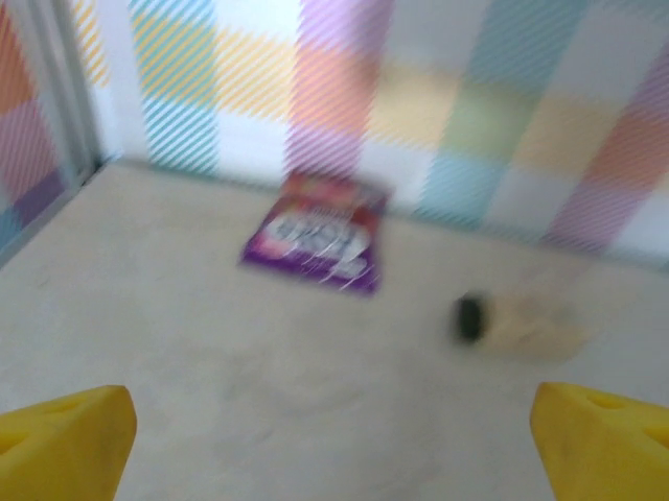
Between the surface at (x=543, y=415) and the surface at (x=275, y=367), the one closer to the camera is the surface at (x=543, y=415).
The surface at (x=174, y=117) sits 480 mm from the camera.
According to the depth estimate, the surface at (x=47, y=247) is 380 mm from the camera.
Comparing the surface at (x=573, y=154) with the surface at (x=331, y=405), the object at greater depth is the surface at (x=573, y=154).
